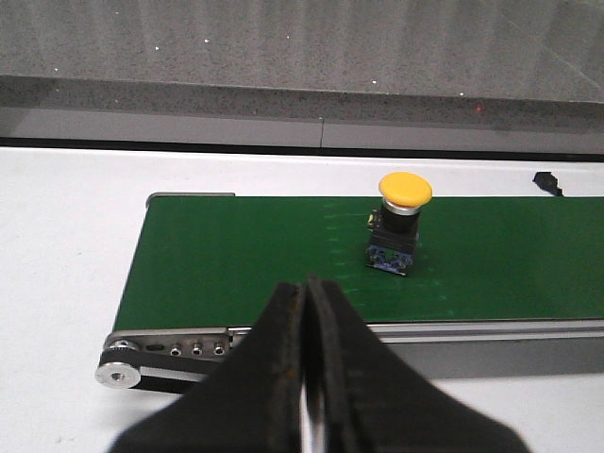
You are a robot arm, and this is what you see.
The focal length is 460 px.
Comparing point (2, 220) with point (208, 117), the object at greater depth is point (208, 117).
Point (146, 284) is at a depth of 34.1 cm.
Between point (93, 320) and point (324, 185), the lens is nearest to point (93, 320).
